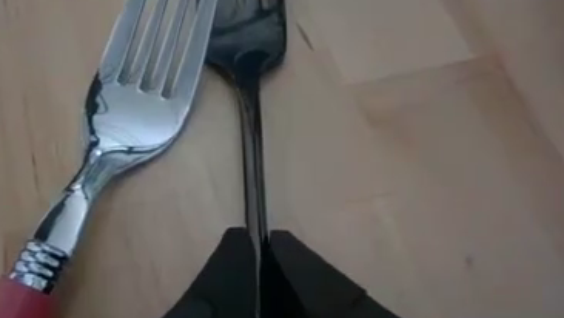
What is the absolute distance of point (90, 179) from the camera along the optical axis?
0.103 m

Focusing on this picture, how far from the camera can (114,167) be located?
0.350ft

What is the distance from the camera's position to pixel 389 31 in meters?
0.140

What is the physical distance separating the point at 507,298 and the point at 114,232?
8.6 centimetres

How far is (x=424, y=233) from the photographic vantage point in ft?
0.378

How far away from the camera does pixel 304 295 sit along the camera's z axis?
75 millimetres

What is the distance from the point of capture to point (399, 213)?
116mm

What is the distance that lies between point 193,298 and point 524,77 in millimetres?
110

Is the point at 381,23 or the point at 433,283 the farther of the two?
the point at 381,23

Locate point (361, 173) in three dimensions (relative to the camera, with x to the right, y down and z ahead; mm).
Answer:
(18, 4, 119)

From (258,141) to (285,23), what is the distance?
0.032 meters

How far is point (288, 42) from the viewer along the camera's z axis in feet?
0.438

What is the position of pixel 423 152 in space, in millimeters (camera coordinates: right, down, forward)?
(33, -2, 124)

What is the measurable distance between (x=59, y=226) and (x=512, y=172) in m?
0.104

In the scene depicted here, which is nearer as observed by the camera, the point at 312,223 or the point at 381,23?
the point at 312,223

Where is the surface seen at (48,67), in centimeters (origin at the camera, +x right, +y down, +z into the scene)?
(-5.8, -2.3, 11.9)

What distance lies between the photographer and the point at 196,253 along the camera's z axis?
0.106m

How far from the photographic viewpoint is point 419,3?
0.146 metres

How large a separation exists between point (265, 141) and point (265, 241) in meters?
0.028

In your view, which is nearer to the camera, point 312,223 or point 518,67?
point 312,223

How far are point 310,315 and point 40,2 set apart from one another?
11.0 cm
